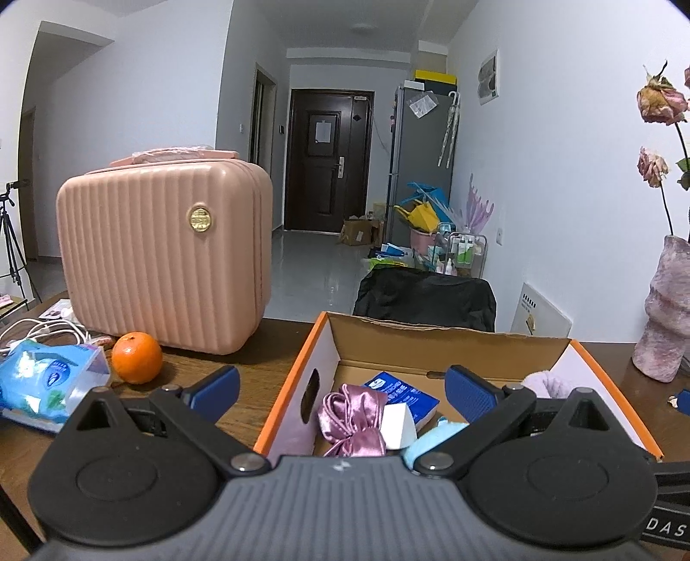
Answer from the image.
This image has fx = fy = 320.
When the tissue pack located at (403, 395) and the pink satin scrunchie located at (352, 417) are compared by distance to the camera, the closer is the pink satin scrunchie.
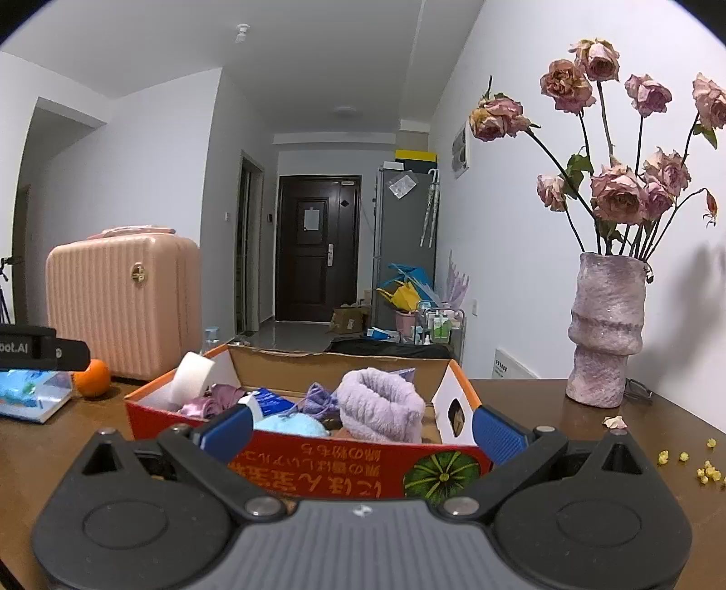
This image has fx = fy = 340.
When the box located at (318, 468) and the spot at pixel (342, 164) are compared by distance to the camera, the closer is the box located at (318, 468).
